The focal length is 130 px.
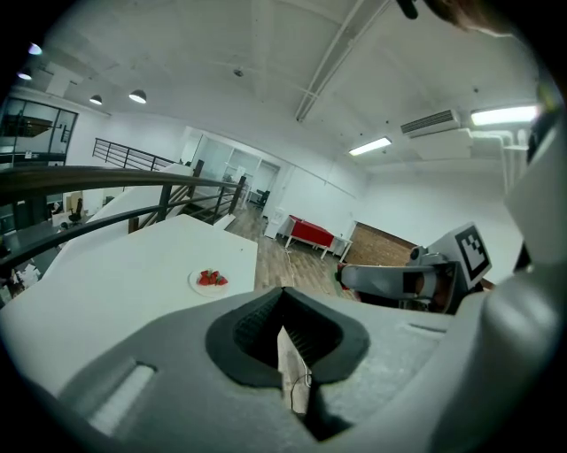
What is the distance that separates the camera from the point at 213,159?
4.731 m

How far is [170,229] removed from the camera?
0.606 metres

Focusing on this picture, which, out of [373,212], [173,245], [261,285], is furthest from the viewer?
[373,212]

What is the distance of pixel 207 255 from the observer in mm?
581

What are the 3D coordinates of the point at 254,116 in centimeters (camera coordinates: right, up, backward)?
(-78.3, 301.4, -315.9)

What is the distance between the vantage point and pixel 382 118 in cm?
185.2

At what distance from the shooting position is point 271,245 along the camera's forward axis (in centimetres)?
313.2

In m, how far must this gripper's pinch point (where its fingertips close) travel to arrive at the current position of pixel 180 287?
0.440

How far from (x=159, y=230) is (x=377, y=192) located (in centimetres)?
466.7

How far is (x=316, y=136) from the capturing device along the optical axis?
352.2 centimetres

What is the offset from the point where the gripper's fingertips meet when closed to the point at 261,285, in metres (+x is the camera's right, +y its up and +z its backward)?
(-0.281, -0.786, -1.553)

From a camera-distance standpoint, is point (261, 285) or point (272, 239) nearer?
point (261, 285)

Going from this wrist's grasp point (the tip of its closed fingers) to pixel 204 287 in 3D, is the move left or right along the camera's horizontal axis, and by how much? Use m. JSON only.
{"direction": "left", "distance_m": 0.272}

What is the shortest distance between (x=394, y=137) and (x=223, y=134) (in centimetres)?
424.2

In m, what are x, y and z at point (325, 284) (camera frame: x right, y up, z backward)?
(0.801, -1.157, -2.281)

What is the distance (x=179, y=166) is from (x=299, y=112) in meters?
3.384

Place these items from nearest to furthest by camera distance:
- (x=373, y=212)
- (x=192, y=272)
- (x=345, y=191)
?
(x=192, y=272) → (x=373, y=212) → (x=345, y=191)

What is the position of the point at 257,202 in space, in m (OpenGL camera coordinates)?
(-1.284, 1.040, -6.736)

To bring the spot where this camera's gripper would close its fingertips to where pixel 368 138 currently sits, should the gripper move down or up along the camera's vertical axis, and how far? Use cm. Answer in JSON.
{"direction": "up", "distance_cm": 214.2}

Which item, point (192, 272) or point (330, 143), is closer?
point (192, 272)

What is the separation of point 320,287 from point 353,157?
12.713 ft

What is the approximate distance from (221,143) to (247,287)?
229.14 inches

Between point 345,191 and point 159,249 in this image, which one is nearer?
point 159,249

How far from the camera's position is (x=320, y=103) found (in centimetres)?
237.7

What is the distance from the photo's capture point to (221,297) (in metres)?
0.391

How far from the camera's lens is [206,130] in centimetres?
307.9

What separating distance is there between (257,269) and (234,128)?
371.4cm
